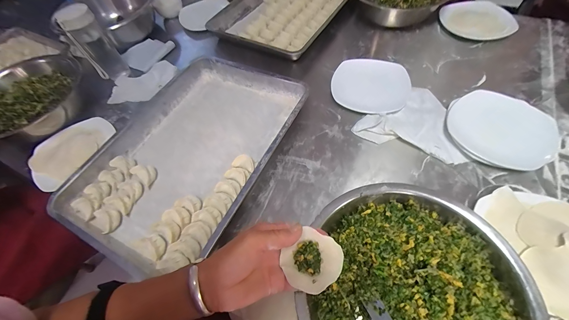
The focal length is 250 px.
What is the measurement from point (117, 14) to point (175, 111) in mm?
574

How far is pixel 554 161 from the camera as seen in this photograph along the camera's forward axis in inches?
18.66

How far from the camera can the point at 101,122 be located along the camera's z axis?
634 mm

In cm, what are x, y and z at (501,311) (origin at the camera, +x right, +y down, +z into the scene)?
(26.1, 18.2, 29.8)

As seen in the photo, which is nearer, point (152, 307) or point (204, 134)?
point (152, 307)

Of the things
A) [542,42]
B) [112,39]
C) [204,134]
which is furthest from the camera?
[112,39]

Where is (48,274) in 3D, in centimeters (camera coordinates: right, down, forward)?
(-57.0, 27.7, 60.0)

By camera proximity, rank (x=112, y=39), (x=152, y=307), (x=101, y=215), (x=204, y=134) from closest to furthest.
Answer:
(x=152, y=307) → (x=101, y=215) → (x=204, y=134) → (x=112, y=39)

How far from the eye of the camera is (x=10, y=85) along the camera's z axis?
0.650 m

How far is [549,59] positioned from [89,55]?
121.9 cm

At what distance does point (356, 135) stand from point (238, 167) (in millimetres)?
265

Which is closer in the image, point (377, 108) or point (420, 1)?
point (377, 108)

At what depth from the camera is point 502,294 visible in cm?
32.1

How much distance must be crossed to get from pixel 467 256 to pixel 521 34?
2.389ft

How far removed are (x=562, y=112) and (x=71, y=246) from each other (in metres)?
1.188

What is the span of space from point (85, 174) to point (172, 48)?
487 mm

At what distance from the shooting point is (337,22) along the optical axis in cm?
81.1

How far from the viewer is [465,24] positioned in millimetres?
724

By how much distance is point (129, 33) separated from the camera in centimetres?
78.4

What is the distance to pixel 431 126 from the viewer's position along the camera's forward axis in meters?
0.528

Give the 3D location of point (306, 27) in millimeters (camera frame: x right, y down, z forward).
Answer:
(66, -409, 762)

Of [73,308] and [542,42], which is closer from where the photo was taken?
[73,308]

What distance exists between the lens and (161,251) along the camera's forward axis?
0.437 metres
